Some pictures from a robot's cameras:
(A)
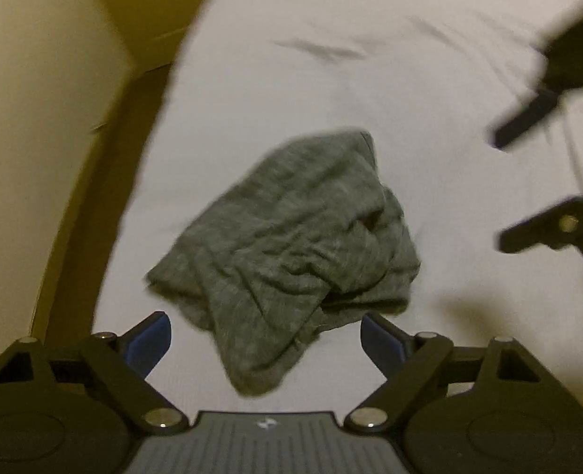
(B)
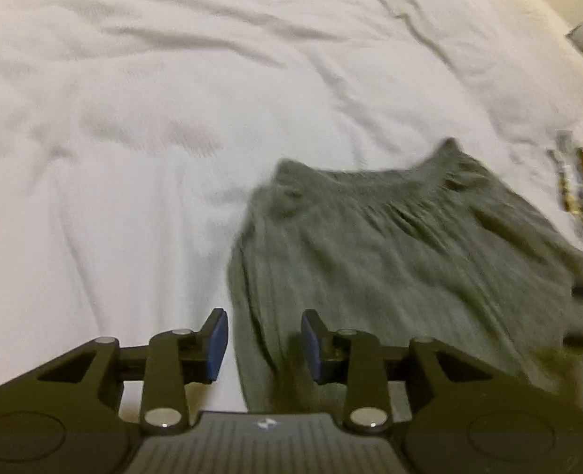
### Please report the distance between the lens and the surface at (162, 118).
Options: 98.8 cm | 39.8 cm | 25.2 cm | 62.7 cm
25.2 cm

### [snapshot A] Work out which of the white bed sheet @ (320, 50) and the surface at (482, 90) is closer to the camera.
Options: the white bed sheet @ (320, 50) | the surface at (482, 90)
the surface at (482, 90)

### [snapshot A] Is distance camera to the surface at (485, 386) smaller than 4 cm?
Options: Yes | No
No

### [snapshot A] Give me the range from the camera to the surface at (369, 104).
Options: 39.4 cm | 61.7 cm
39.4 cm

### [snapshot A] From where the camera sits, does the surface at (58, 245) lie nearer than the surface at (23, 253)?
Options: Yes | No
No

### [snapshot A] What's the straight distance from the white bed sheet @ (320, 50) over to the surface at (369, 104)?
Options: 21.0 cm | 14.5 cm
14.5 cm

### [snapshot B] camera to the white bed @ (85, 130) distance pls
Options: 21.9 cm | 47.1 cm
21.9 cm

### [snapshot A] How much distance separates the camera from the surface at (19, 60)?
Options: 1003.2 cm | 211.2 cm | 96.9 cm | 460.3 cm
96.9 cm

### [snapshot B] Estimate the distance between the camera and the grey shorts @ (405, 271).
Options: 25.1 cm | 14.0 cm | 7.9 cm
25.1 cm

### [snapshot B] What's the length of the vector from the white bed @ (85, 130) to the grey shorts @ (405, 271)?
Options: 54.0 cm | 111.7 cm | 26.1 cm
26.1 cm

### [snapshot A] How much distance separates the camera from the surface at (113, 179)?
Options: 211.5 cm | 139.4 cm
139.4 cm

